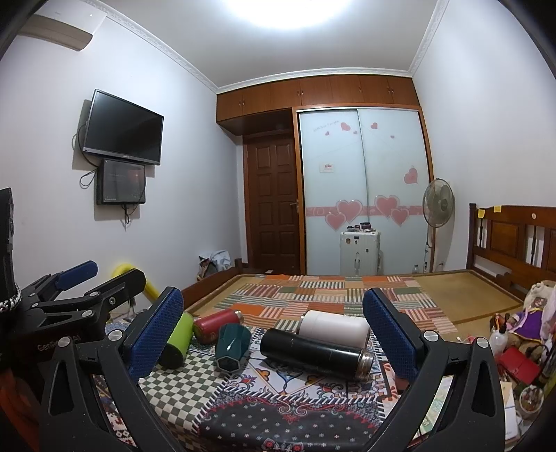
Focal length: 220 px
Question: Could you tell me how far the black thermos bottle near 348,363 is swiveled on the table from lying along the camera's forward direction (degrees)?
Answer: 57 degrees

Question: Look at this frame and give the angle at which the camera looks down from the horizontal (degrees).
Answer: 3 degrees

